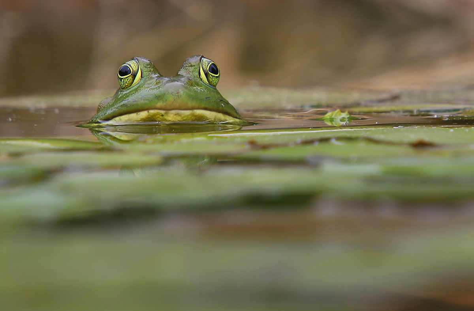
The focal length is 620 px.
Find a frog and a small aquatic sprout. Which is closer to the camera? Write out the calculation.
Frog: at (166, 96), depth ≈ 23.5 cm
Small aquatic sprout: at (336, 118), depth ≈ 26.5 cm
Depths: 23.5 < 26.5
Closer: frog
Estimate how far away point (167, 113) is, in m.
0.24
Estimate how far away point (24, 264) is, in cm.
12.1
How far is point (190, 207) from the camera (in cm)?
13.2
